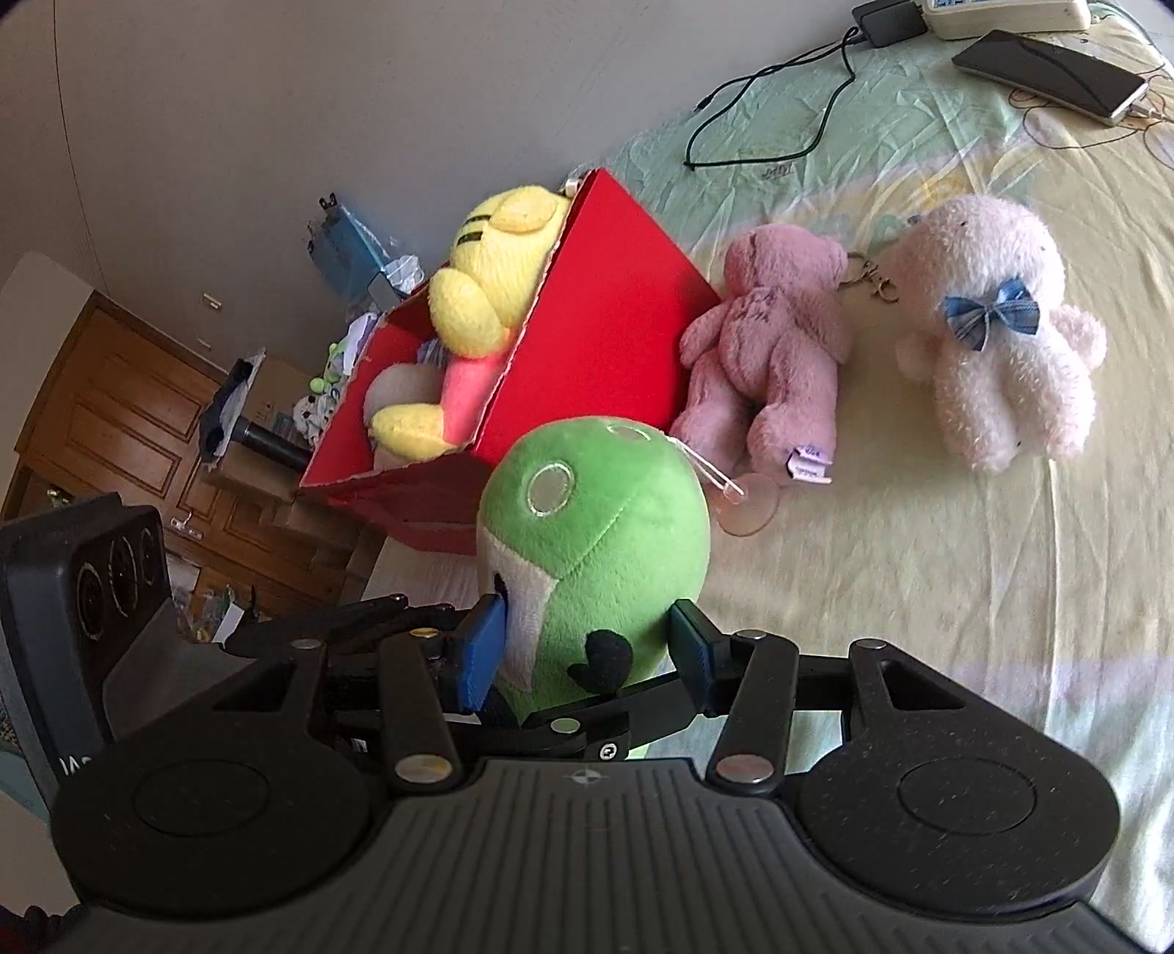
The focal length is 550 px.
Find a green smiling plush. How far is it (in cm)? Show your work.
Position in the image: (593, 521)
Edge pixels: (571, 420), (619, 688)
Size in pixels = √((619 - 571)² + (688 - 420)²) = 272 px
Real size ≈ 6.8 cm
Depth = focal length × real size / size in pixels = 550 × 6.8 / 272 = 13.8 cm
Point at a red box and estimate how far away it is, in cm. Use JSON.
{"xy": [617, 299], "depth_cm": 27.3}
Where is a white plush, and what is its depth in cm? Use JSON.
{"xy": [1021, 395], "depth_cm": 14.9}
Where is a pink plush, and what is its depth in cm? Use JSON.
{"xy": [764, 356], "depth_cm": 25.0}
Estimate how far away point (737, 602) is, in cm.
24.1
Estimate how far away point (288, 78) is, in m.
0.624
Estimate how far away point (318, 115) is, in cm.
70.3
